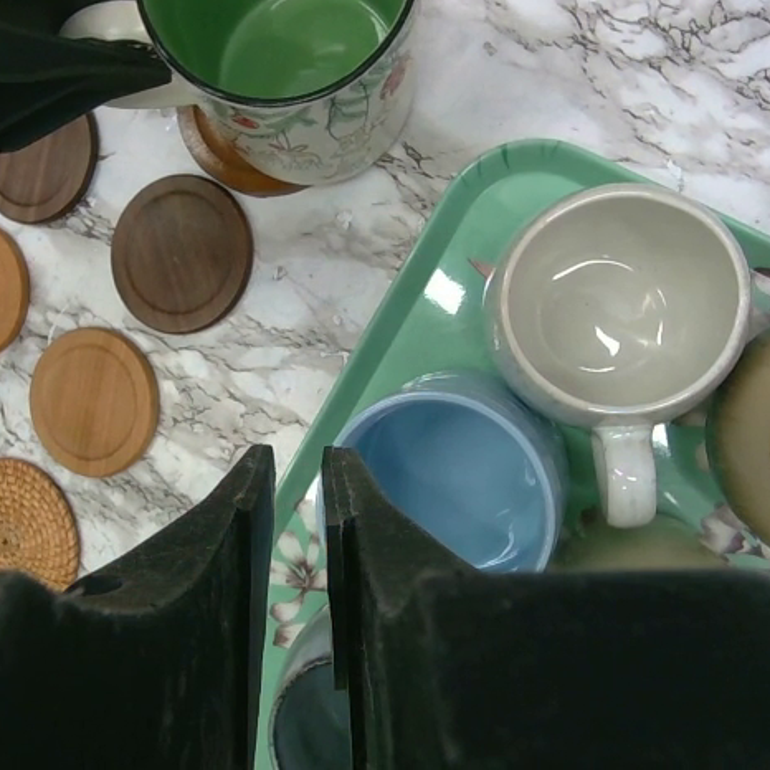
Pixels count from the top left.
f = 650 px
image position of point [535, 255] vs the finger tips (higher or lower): higher
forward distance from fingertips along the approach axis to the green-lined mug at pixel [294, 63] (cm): 21.8
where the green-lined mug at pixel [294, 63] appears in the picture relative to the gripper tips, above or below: above
